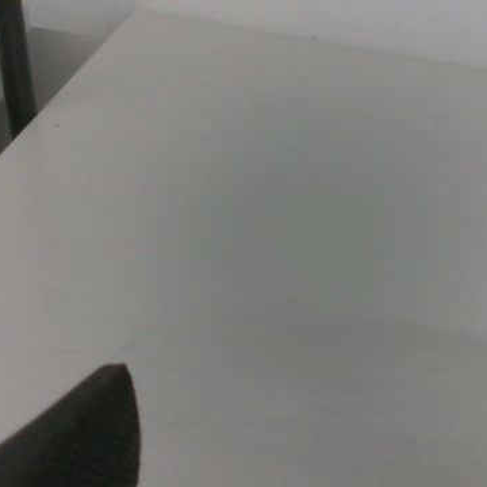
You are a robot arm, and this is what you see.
Across and up/down, how far is the dark thin pole at (8, 19) from where the TCP is pointing? Measure in meters.
Answer:
Left: 0.186 m; up: 0.066 m
Along the direction of approach, how far does the dark thin pole at (8, 19) lie ahead of the tips? Measure in meters.
Answer:
Around 0.299 m
